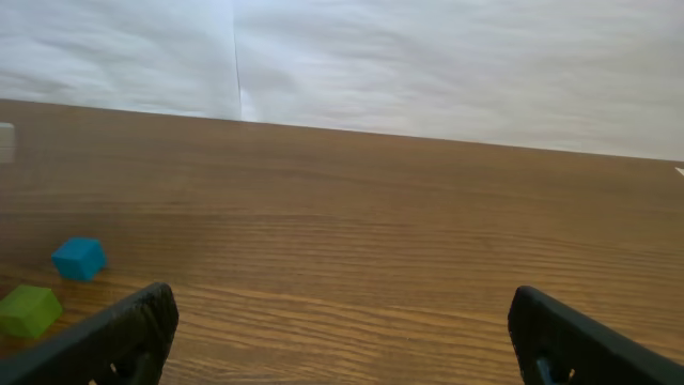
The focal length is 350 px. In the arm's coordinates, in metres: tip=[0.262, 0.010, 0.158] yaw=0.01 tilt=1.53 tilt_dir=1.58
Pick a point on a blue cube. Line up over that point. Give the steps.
Blue cube: pixel (80, 258)
Where the gripper would land: below the picture
Error right in the picture ~ -0.220 m
Error up in the picture ~ 0.155 m
Picture right, in the arm's axes = (cos(yaw), sin(yaw)) = (cos(0.01), sin(0.01)) = (1.000, 0.010)
Picture up, in the arm's axes = (-sin(yaw), cos(yaw)) = (-0.010, 1.000)
Move = error right * picture right + error up * picture up = -0.220 * (1.000, 0.010) + 0.155 * (-0.010, 1.000) = (-0.222, 0.153) m
Target = tip + move = (0.262, 0.010) + (-0.222, 0.153) = (0.040, 0.163) m
Length of the move = sqrt((-0.222)**2 + 0.153**2) = 0.270 m
Lined up already (within 0.02 m)? 0.270 >= 0.02, so no
